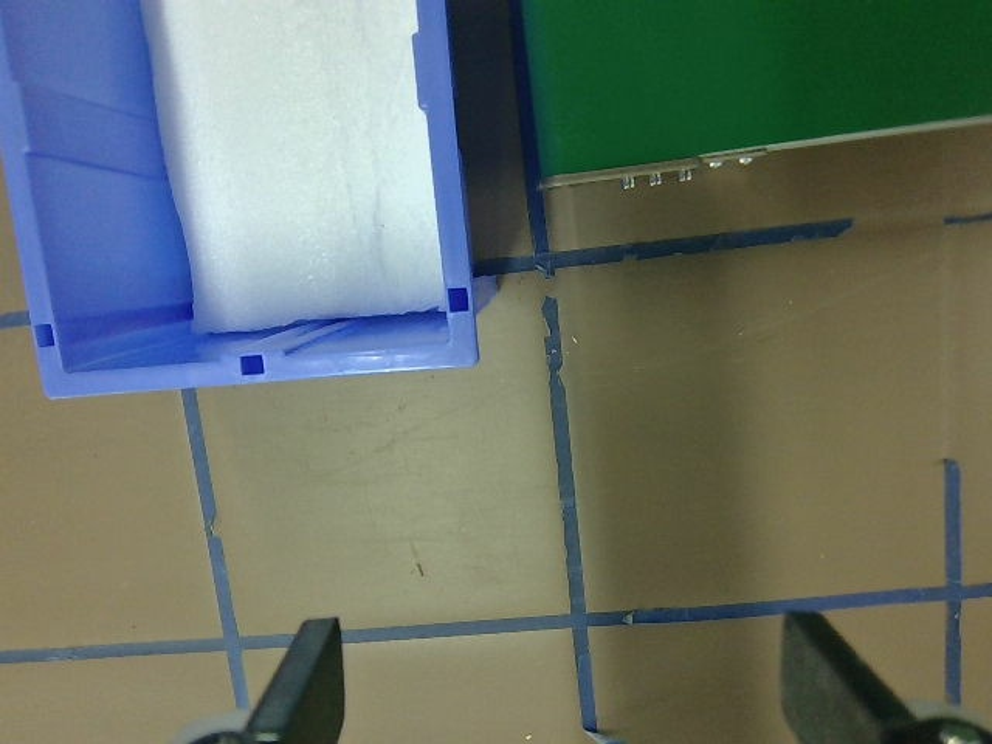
Question: Which way must you shift to be aligned with the blue bin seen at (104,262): left or right? Answer in a sentence.
Answer: It's left for the blue bin.

Question: how far forward must the claw go to be level with the blue bin
[centimeters] Tell me briefly.
Answer: Something like 21.0 cm.

Question: Up or down, in the image from the gripper's camera, to point the fingers at the blue bin? Tell me briefly.
Answer: Direction: up.

